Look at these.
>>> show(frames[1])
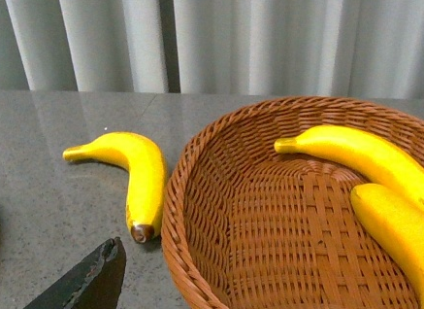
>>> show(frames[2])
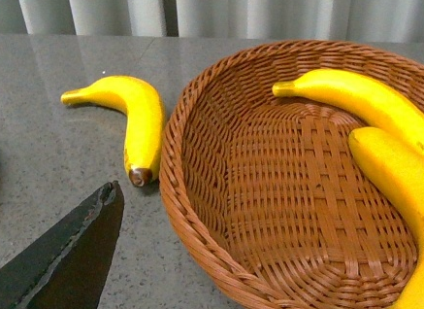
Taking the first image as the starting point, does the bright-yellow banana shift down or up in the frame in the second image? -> up
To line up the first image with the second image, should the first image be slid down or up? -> up
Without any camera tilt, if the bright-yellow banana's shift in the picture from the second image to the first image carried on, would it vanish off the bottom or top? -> bottom
